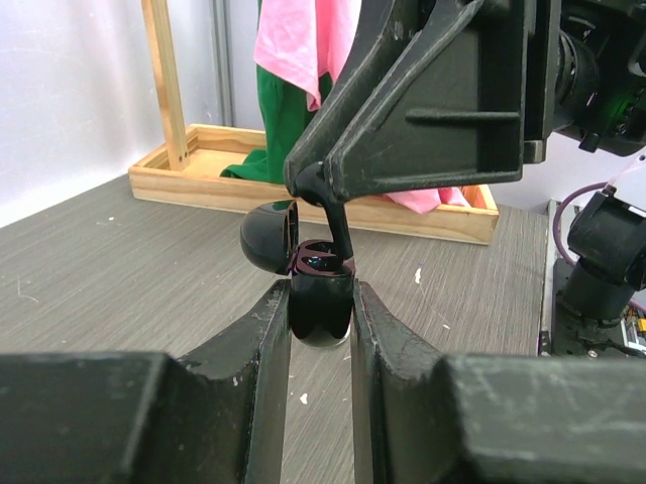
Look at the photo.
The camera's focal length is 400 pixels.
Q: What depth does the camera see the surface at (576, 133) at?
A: Roughly 25.6 centimeters.
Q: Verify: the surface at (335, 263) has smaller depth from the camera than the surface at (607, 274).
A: Yep.
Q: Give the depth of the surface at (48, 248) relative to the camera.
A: Roughly 52.1 centimeters.
